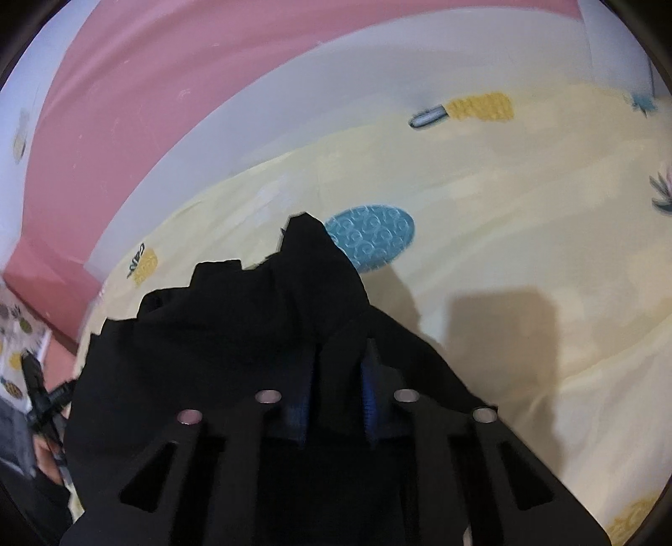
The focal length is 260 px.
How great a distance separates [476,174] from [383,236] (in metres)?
0.12

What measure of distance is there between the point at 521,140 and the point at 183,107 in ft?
1.64

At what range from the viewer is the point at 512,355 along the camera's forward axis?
0.416 ft

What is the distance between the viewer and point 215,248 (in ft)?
1.13

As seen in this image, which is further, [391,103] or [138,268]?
[138,268]

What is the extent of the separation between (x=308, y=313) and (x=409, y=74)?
1.165 feet

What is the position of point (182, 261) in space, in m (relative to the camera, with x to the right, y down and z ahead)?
(-0.248, -0.033, 0.377)

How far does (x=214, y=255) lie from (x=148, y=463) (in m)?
0.32

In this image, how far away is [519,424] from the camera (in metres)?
0.10

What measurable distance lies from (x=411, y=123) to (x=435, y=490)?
1.211ft

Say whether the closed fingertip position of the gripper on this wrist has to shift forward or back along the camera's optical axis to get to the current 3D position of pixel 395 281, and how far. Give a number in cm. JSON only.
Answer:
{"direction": "forward", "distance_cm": 6.8}

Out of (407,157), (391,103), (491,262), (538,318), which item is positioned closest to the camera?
(538,318)

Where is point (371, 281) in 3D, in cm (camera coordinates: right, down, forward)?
(3.1, 0.0, 20.7)

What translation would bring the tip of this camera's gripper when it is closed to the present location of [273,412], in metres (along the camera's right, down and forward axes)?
(-0.020, 0.006, -0.054)

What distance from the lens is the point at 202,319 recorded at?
0.17 metres

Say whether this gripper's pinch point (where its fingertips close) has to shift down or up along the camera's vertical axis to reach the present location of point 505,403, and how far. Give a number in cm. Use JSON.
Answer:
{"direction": "down", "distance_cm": 3.5}

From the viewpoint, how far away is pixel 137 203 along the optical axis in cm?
46.8

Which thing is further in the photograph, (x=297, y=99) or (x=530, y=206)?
(x=297, y=99)

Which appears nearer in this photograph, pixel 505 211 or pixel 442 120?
pixel 505 211

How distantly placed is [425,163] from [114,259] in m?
0.91

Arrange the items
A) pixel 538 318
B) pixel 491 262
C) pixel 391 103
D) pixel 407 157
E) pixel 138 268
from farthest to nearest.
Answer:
pixel 138 268 > pixel 391 103 > pixel 407 157 > pixel 491 262 > pixel 538 318

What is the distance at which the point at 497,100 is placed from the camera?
24.3 centimetres

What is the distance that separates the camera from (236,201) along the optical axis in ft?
1.25

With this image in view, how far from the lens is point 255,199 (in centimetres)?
35.7

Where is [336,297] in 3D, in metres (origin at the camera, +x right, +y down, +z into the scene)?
(0.002, 0.010, 0.163)

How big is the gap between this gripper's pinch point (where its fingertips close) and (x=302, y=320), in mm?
42

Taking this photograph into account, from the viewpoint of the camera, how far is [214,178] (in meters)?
0.43
